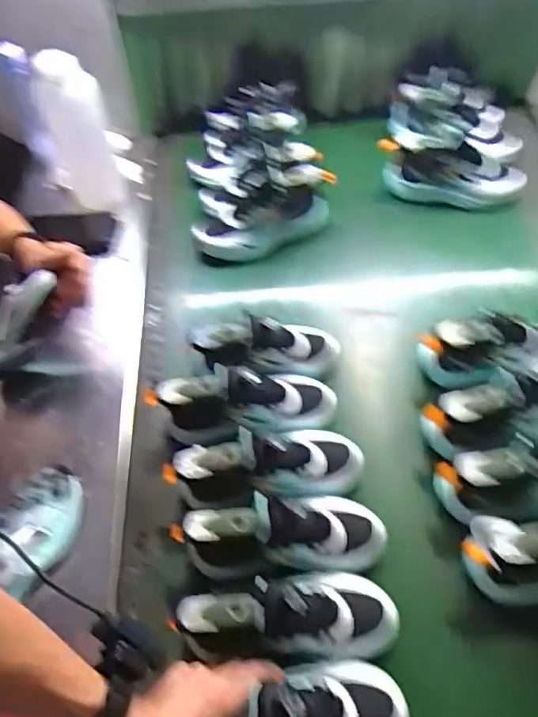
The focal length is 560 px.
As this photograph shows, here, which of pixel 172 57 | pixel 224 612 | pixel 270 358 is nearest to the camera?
pixel 224 612

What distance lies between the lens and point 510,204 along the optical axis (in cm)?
99.4

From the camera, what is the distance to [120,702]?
1.505 ft

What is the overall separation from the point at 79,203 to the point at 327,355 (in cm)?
59.3

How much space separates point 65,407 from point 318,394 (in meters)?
0.368

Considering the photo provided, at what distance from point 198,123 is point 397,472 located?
2.731ft

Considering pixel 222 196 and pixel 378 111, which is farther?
pixel 378 111

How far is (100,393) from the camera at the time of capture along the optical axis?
0.833 meters

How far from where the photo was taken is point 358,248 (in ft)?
3.407

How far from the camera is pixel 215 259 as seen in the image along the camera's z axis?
3.221 ft

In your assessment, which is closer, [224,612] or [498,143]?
[224,612]

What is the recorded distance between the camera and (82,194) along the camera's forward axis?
1.065 m

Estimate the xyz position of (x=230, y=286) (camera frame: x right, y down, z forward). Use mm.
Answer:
(-67, -125, 984)

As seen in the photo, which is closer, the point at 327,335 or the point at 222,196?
the point at 327,335

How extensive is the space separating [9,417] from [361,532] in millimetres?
524

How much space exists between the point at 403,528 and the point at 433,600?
0.089 meters

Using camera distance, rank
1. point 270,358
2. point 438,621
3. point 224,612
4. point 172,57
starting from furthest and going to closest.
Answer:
point 172,57
point 270,358
point 438,621
point 224,612

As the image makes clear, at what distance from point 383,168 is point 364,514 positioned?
2.064 ft

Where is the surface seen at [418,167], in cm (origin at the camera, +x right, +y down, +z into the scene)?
(26.6, -34.1, 100.6)

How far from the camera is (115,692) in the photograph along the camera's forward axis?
467 mm

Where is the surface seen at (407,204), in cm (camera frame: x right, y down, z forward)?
(25.3, -28.2, 103.4)

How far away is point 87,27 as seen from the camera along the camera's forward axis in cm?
108.7

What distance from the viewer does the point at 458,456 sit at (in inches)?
26.24
